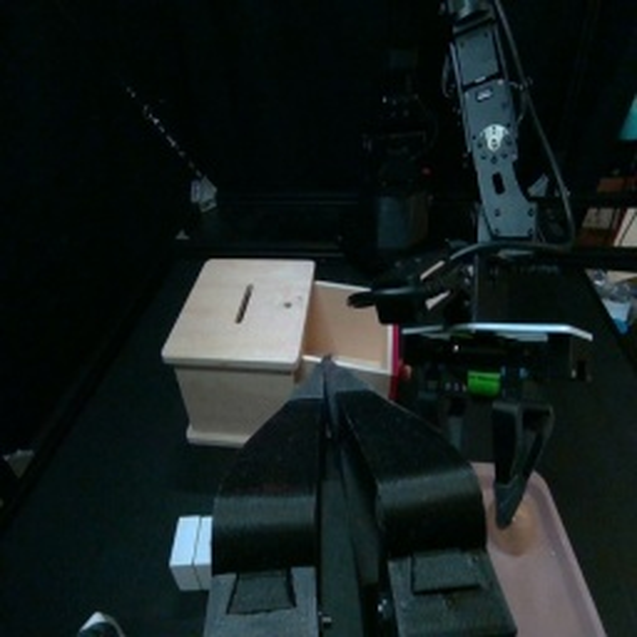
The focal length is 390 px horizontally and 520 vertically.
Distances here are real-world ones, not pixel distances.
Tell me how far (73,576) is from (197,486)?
0.447ft

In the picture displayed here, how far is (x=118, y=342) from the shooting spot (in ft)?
2.116

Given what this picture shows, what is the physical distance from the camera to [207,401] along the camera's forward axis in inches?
17.89

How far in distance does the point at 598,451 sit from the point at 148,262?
0.777 m

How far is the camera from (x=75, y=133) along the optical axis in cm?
59.5

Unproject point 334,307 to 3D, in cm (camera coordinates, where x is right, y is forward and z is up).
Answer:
(2.0, 54.0, 1.5)

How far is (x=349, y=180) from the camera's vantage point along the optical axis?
3.019ft

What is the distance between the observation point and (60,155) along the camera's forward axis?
569 mm

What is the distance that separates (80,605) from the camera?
0.381 metres

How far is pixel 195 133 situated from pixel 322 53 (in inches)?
13.20

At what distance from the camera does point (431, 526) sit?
2.79 inches

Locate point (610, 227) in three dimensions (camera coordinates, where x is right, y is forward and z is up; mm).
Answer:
(575, 762, 139)

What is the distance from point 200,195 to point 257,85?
0.808 feet

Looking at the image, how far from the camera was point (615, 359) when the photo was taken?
0.544 m

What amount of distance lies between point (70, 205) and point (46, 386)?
20.7 centimetres

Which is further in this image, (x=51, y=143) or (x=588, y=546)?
(x=51, y=143)

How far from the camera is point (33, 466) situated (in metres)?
0.489

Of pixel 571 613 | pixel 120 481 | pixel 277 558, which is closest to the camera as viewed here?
pixel 277 558

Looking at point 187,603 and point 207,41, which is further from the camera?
point 207,41

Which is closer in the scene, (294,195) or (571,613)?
(571,613)

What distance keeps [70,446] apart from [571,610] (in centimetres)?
57.8

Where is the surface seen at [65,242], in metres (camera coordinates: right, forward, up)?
(-0.381, 0.581, 0.089)

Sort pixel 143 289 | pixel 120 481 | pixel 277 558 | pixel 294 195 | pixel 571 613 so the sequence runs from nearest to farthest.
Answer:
pixel 277 558 < pixel 571 613 < pixel 120 481 < pixel 143 289 < pixel 294 195
